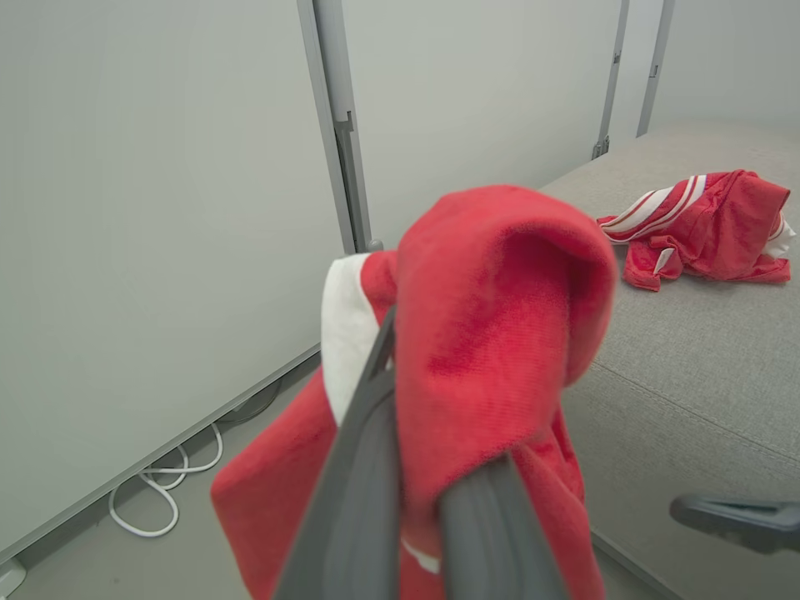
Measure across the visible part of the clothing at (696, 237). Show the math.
True size ≈ 10.6 cm
Opposite edges: (692, 176), (700, 275)
Apparent size = √((700 - 692)² + (275 - 176)²) = 99 px
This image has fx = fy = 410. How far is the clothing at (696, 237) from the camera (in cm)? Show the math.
Depth = focal length · true size / apparent size = 410 · 10.6 / 99 = 43.9 cm
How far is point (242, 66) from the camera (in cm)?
55.2
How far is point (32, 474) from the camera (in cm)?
52.8
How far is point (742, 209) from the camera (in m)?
0.397
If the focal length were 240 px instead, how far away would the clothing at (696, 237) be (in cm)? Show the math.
Depth = focal length · true size / apparent size = 240 · 10.6 / 99 = 25.7 cm
